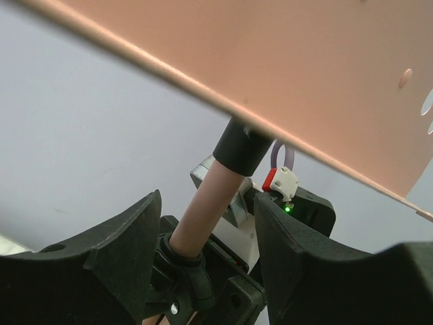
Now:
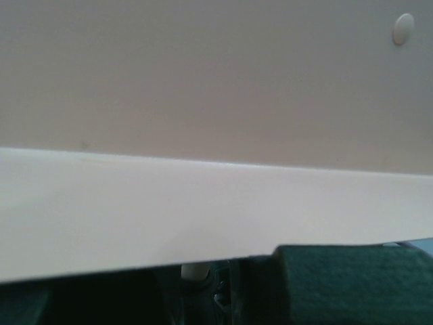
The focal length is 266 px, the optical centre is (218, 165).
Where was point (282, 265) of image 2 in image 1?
on the gripper
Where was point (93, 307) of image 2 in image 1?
on the gripper
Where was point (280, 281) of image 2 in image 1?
on the gripper
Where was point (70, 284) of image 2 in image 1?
on the gripper
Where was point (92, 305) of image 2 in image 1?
on the gripper
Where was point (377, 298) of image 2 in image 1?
on the gripper
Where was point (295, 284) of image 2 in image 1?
on the gripper
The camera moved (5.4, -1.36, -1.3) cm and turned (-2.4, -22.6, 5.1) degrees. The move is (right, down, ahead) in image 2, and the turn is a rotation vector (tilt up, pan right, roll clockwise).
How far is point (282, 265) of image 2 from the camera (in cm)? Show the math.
Same point in image 1: it moves with the camera, so can't triangulate
Depth by eye ≈ 3.2 cm
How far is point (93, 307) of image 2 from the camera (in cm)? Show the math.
Same point in image 1: it moves with the camera, so can't triangulate
Depth by eye ≈ 3.0 cm
